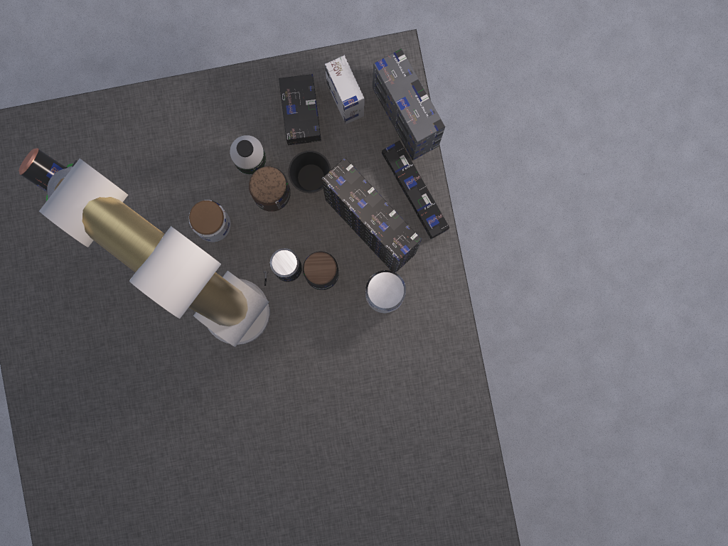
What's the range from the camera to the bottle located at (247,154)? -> approximately 2.70 m
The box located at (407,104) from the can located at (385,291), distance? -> approximately 0.34 m
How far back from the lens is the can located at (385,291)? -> approximately 2.72 m
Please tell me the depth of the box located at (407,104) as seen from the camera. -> approximately 2.63 m
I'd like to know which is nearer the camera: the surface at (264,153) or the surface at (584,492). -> the surface at (264,153)
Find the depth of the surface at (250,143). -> approximately 2.70 m
